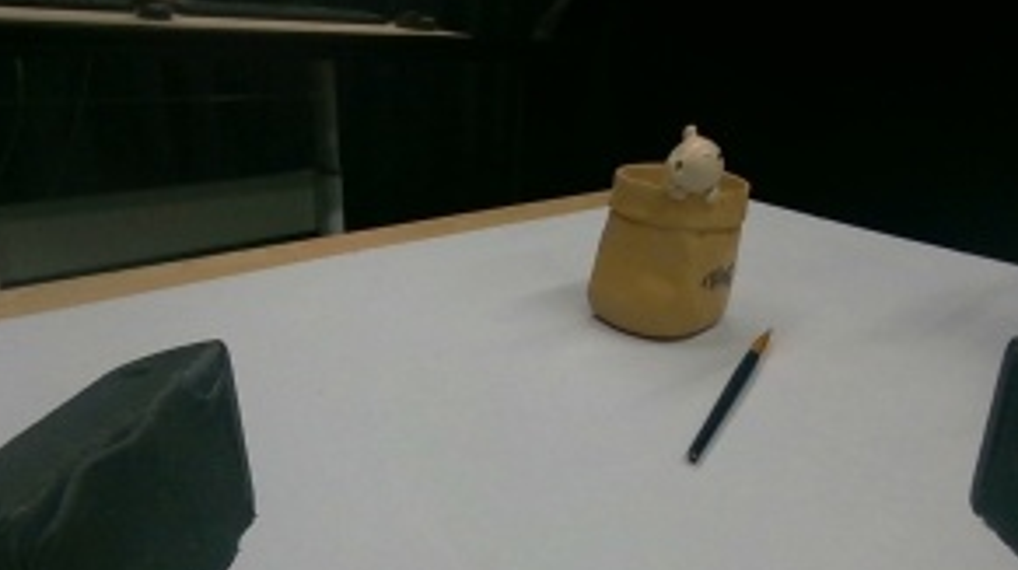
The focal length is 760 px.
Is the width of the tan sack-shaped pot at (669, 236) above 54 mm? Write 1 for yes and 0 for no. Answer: 1
